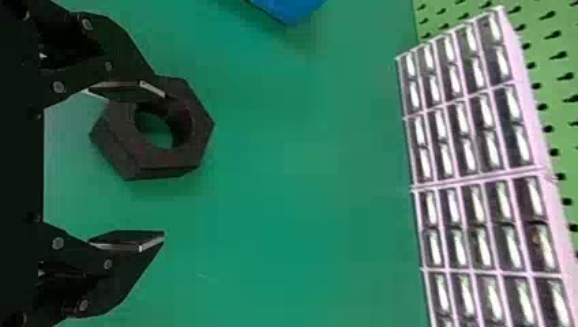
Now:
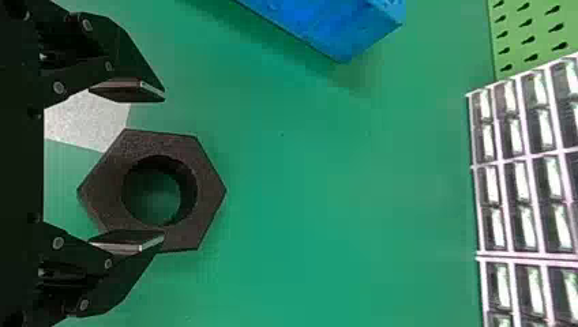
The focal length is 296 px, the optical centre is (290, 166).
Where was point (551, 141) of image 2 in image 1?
[459, 90]
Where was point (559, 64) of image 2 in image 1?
[462, 28]
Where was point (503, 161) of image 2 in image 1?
[426, 110]
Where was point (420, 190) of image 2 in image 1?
[364, 135]
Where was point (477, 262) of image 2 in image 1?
[412, 194]
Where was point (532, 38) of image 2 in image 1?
[444, 10]
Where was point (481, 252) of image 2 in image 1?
[415, 185]
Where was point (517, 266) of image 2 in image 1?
[440, 191]
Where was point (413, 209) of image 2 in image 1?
[359, 151]
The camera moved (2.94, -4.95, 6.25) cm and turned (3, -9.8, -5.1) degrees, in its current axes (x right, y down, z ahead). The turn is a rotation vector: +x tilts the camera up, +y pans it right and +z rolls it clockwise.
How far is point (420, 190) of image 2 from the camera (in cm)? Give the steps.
Match in image 1: (364, 135)
Lens distortion: small
Corrected for the turn = (364, 135) rotated by (-3, 9.8, 5.1) degrees = (422, 159)
Parallax in y = 159 - 190 = -31 px
Pixels from centre = 159 - 166 = -7 px
Depth = (focal length · move down - pixels from centre · move ahead) / parallax = (296 · (-4.95) - (-7) · 6.25) / (-31) = (-1465.2 - (-43.75)) / (-31) = -1421.45 / (-31) = 45.9 cm
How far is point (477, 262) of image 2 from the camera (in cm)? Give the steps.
Match in image 1: (412, 194)
Lens distortion: small
Corrected for the turn = (412, 194) rotated by (-3, 9.8, 5.1) degrees = (473, 227)
Parallax in y = 227 - 262 = -35 px
Pixels from centre = 227 - 166 = 61 px
Depth = (focal length · move down - pixels from centre · move ahead) / parallax = (296 · (-4.95) - 61 · 6.25) / (-35) = (-1465.2 - 381.25) / (-35) = -1846.45 / (-35) = 52.8 cm
